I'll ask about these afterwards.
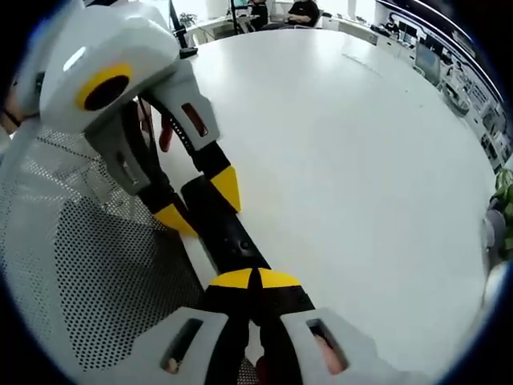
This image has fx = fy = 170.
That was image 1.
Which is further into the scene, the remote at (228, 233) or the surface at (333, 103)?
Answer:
The surface at (333, 103)
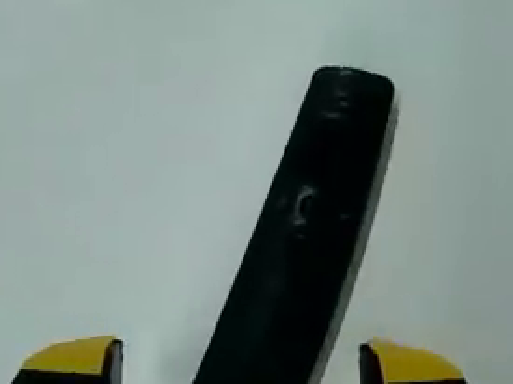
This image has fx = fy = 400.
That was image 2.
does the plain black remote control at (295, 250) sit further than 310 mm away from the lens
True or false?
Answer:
False
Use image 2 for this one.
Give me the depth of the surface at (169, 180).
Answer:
181 mm
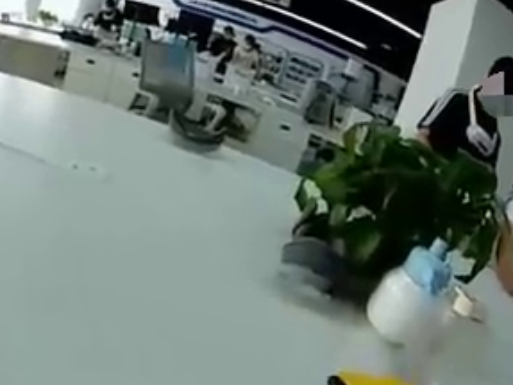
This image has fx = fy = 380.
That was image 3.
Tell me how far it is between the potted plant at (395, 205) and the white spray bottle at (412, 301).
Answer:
145 mm
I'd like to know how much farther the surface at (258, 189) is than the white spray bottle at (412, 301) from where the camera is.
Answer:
474 mm
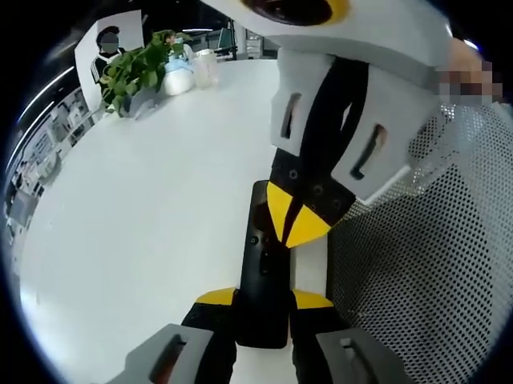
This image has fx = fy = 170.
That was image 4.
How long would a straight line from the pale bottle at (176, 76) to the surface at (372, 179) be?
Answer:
653 mm
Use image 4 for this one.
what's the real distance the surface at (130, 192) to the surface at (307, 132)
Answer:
257 mm
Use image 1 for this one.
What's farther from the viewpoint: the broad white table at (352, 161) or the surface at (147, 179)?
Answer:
The broad white table at (352, 161)
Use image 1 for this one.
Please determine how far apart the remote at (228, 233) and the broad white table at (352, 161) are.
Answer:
163 mm
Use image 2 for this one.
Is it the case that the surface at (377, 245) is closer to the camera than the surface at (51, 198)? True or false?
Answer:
True
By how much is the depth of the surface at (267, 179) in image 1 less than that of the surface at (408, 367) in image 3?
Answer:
309 mm
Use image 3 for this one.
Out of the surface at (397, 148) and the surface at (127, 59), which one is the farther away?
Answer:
The surface at (127, 59)
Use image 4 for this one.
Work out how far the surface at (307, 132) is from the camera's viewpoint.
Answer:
88 mm
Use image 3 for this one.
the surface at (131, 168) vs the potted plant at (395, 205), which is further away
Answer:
The surface at (131, 168)
